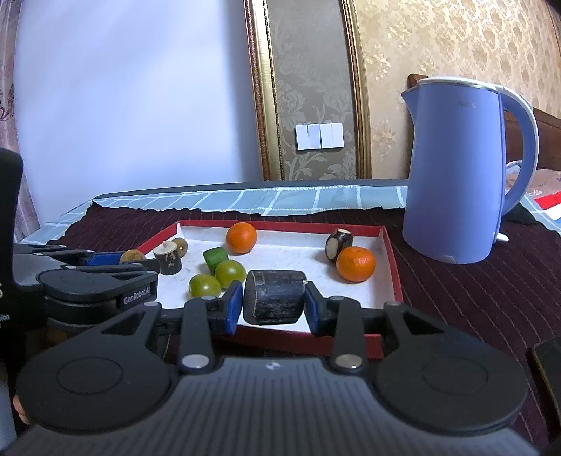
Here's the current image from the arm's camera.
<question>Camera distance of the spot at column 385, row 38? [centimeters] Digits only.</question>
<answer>80.3</answer>
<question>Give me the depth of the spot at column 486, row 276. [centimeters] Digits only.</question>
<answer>23.7</answer>
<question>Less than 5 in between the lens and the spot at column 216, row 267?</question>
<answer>no</answer>
